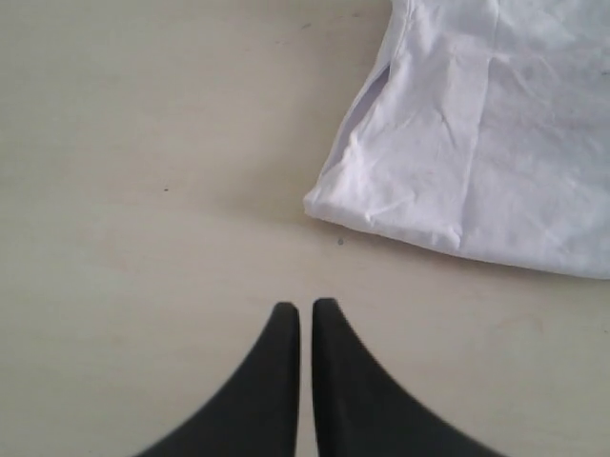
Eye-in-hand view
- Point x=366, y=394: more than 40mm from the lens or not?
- yes
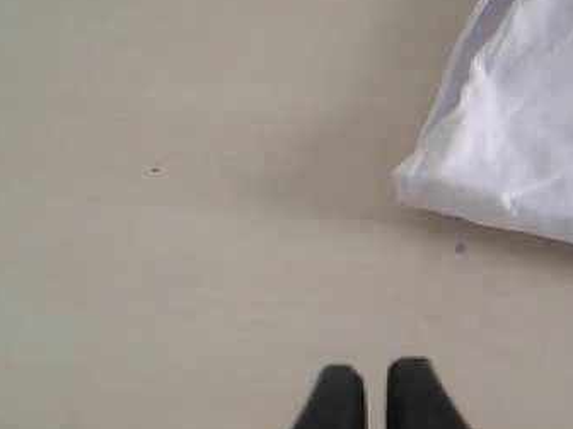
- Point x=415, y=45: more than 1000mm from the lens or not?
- no
